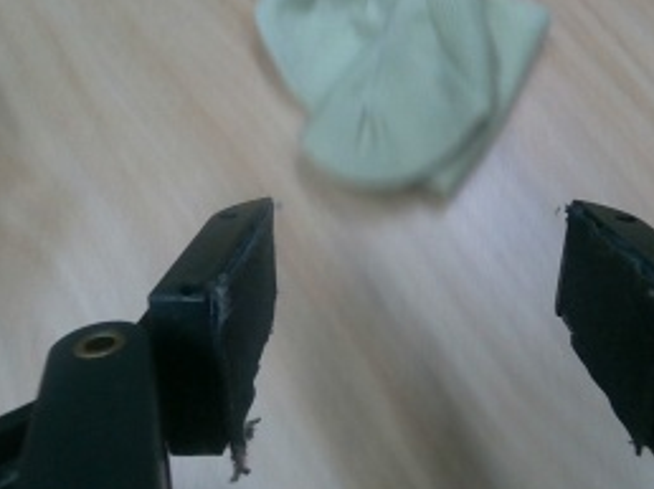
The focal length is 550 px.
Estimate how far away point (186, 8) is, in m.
0.210
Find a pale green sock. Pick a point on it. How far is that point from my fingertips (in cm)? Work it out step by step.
Where the fingertips would meet: at (407, 249), depth ~ 11.2 cm
Pale green sock: at (404, 49), depth ~ 18.1 cm
Ahead = object depth - fingertip depth = 18.1 - 11.2 = 6.9 cm
Right of the fingertips ~ 0.4 cm
Down from the fingertips ~ -6.2 cm
Distance = sqrt(ahead**2 + right**2 + down**2) = sqrt(6.9**2 + 0.4**2 + (-6.2)**2) = 9.3 cm
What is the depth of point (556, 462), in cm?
14.6
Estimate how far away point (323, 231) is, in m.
0.173
